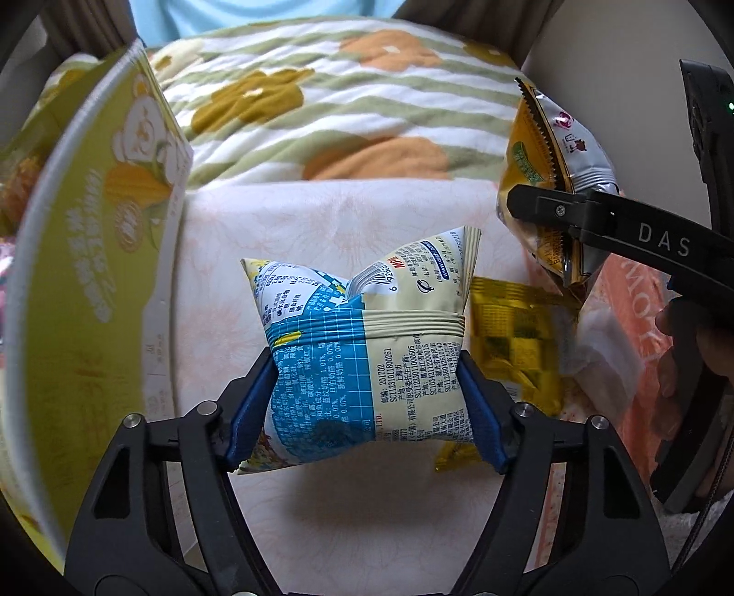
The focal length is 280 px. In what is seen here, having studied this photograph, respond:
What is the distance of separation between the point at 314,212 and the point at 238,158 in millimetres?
370

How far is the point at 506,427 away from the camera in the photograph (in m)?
0.07

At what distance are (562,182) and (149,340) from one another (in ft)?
0.86

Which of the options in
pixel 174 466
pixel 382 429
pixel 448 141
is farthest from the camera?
pixel 448 141

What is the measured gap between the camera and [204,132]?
47.5cm

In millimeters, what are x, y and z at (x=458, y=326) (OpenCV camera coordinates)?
(36, 17, 105)

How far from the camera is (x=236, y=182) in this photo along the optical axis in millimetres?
442

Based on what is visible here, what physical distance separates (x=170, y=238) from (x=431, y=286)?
0.597 feet

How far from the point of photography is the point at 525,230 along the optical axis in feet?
0.44

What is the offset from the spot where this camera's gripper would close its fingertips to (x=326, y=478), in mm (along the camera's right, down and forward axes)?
(-25, 88, 15)

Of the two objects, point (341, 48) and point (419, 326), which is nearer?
point (419, 326)

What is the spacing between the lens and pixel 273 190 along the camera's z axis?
213mm

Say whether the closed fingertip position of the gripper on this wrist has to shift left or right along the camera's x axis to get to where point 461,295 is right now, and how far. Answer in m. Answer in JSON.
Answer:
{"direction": "right", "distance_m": 0.041}

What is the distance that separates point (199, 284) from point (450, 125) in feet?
2.02

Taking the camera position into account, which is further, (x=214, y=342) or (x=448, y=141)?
(x=448, y=141)

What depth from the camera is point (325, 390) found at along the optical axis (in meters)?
0.09

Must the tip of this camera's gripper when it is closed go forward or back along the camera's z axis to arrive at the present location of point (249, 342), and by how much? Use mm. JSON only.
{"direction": "forward", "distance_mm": 44}

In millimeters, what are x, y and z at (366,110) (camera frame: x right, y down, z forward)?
(1, -377, 530)

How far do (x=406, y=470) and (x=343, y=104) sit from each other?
2.127ft

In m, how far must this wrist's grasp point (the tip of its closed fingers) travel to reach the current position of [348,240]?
0.10

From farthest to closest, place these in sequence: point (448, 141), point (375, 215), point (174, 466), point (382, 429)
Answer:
1. point (448, 141)
2. point (375, 215)
3. point (174, 466)
4. point (382, 429)

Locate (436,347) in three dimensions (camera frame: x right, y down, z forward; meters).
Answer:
(0.026, 0.023, 0.100)

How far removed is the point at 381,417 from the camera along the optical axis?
0.09 metres

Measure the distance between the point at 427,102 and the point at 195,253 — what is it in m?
0.63

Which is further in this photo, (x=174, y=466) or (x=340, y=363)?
(x=174, y=466)

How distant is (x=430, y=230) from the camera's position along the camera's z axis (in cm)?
21.7

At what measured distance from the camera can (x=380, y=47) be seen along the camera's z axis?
24.38 inches
